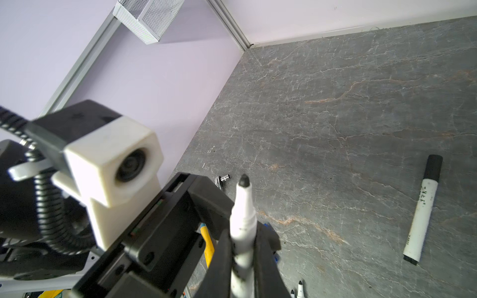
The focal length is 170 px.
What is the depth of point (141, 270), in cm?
11.0
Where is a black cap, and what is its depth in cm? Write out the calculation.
Position in the image: (434, 159)
Opposite edges: (431, 179), (436, 154)
Size in pixels = sqrt((436 - 431)**2 + (179 - 154)**2) = 25 px
Physical size ~ 3.3 cm
Depth = focal length * physical size / size in pixels = 170 * 3.3 / 25 = 22.4 cm
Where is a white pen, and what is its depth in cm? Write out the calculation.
Position in the image: (244, 213)
Opposite edges: (230, 236), (255, 236)
Size in pixels = 255 - 230 = 25 px
Physical size ~ 1.2 cm
Depth = focal length * physical size / size in pixels = 170 * 1.2 / 25 = 8.2 cm
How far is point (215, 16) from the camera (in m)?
0.653
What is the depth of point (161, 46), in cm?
57.7
